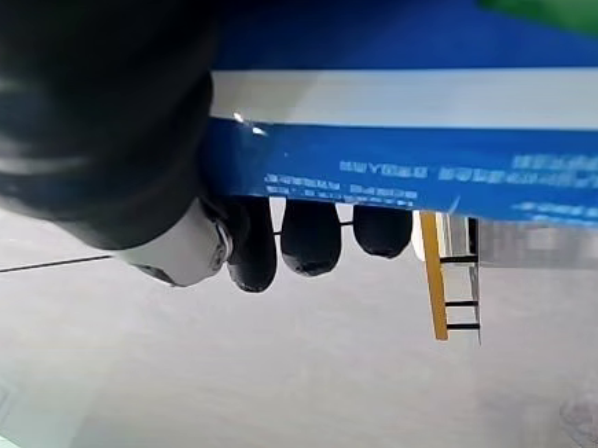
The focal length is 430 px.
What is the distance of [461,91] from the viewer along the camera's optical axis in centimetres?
6.8

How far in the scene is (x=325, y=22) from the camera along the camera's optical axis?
75 millimetres

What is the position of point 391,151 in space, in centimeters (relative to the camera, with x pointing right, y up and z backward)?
(1.5, 1.2, -7.4)

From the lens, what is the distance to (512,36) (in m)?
0.067

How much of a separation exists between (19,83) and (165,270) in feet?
0.162

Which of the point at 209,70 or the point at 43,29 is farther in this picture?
the point at 209,70

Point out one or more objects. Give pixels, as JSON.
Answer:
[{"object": "blue pack", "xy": [474, 121]}]

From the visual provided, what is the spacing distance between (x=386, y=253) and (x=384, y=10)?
68 mm

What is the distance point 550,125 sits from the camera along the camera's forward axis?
0.066 m

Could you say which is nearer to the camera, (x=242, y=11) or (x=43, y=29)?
(x=43, y=29)

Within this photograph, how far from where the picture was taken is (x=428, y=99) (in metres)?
0.070

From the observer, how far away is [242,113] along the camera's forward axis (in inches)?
3.27

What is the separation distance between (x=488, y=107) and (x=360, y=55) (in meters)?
0.021

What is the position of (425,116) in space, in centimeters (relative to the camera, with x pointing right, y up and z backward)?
(2.0, 1.7, -7.0)

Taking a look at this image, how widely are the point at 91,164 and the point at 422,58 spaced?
5.4 cm

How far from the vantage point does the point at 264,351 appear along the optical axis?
30.06 inches

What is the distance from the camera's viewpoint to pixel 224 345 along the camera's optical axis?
0.769 metres
